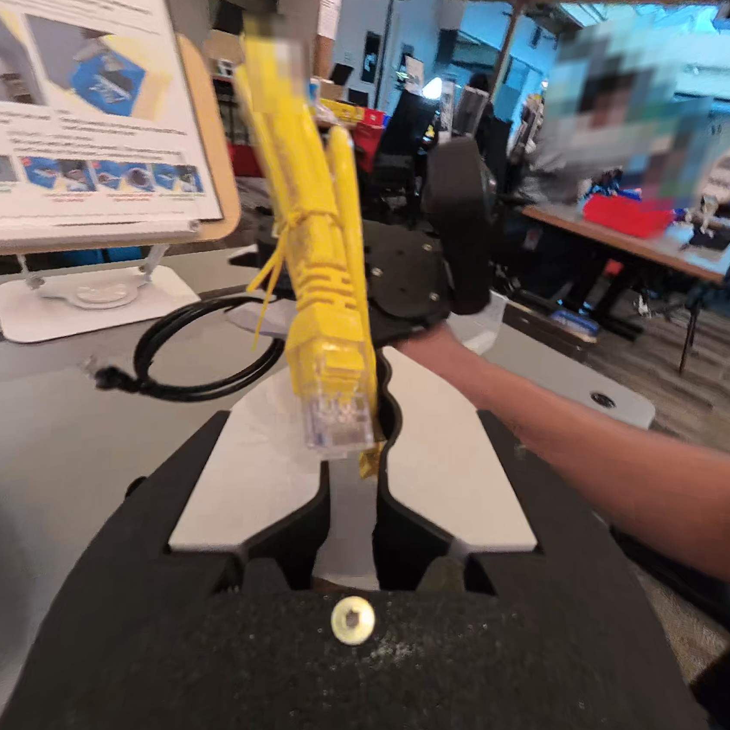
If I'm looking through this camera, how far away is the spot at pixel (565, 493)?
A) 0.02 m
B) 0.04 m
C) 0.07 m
C) 0.07 m
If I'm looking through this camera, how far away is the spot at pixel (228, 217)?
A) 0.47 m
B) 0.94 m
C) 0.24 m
A) 0.47 m
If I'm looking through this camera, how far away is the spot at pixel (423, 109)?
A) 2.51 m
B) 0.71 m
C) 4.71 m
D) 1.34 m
A) 2.51 m
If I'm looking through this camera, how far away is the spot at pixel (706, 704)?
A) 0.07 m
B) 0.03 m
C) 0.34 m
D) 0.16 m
C) 0.34 m
